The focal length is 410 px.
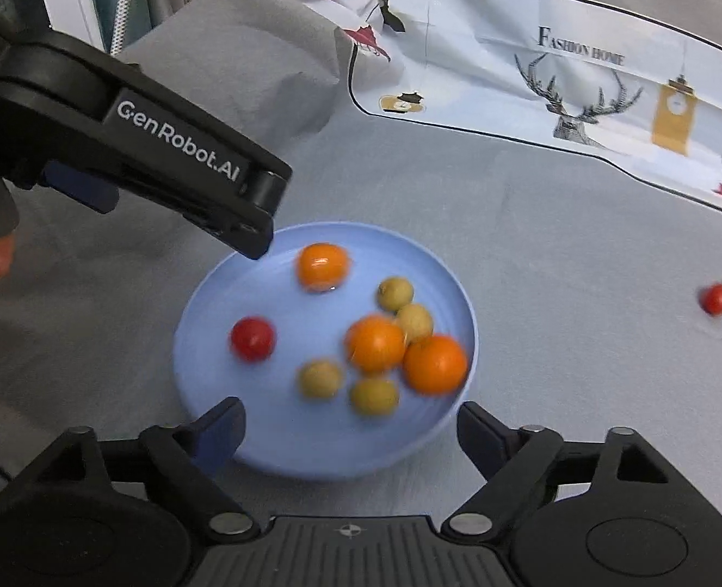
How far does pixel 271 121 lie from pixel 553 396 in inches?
13.19

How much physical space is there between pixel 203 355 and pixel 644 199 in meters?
0.458

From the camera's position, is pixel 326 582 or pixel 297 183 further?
pixel 297 183

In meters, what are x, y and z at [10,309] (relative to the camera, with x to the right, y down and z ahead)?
(-0.221, 0.007, 0.186)

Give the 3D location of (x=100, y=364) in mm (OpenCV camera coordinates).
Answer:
(-185, 48, 244)

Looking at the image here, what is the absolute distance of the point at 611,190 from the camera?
1.231ft

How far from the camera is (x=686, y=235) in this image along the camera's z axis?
0.328 m

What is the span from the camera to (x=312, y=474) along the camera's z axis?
196mm

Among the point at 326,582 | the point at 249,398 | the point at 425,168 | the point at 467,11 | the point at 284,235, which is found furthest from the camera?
the point at 467,11

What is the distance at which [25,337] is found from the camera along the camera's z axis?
0.195 meters

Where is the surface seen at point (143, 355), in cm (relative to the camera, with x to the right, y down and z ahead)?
(-15.8, 4.4, 26.4)

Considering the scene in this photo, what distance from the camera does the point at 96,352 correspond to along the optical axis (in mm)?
242

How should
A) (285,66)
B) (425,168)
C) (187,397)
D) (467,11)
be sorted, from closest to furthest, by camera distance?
(187,397), (285,66), (425,168), (467,11)

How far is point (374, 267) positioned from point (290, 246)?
0.220 feet

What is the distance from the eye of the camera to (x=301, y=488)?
0.211 metres

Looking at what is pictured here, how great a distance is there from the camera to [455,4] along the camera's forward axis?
0.447m

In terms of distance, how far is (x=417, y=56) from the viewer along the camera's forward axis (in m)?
0.511

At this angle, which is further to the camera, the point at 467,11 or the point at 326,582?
the point at 467,11

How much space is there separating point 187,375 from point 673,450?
33.0 centimetres

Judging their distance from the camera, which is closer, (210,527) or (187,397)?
(210,527)

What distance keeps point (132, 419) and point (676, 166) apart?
644mm

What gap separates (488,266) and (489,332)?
0.215 ft

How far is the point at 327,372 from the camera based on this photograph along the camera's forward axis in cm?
23.6
